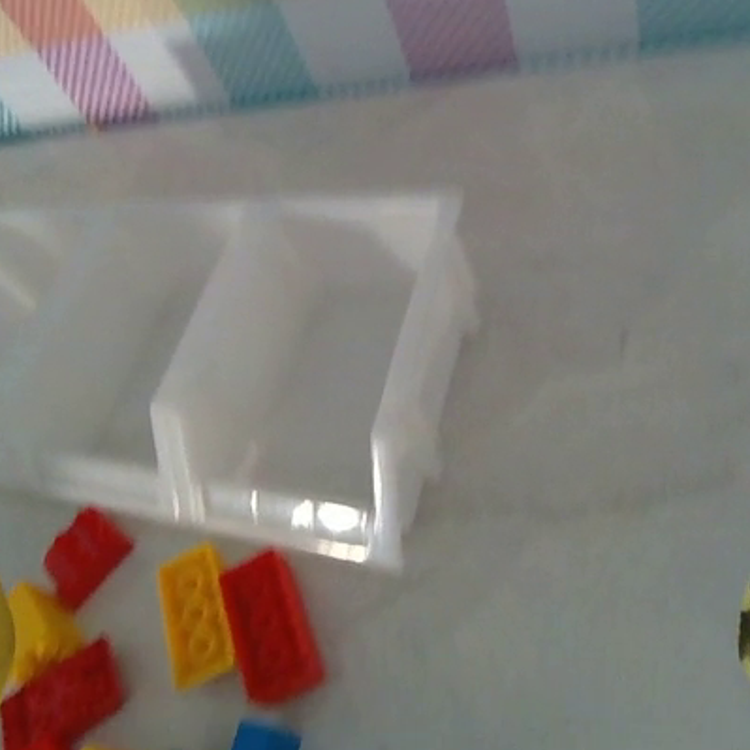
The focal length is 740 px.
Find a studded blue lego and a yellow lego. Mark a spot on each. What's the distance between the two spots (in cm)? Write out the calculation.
Studded blue lego: at (264, 749), depth ≈ 30.2 cm
Yellow lego: at (192, 613), depth ≈ 36.1 cm
Difference across the image ≈ 5.4 cm
Depth difference = 36.1 − 30.2 = 5.9 cm
Total distance = √(difference across the image² + depth difference²) = √(5.4² + 5.9²) = 8.0 cm
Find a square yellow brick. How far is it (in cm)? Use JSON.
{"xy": [46, 632], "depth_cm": 37.2}
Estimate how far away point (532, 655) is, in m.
0.316
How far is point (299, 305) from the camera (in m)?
0.456
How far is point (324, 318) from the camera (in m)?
0.463
